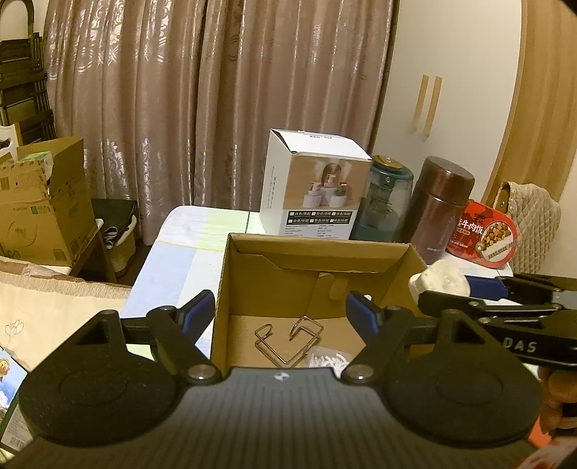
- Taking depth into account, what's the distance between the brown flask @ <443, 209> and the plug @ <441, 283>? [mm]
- about 309 mm
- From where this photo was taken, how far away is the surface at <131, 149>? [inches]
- about 49.7 in
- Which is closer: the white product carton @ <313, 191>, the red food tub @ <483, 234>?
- the white product carton
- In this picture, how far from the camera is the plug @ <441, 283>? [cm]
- about 18.3 cm
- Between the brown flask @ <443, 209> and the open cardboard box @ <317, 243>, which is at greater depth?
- the brown flask
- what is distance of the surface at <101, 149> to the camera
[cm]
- about 119.5 cm
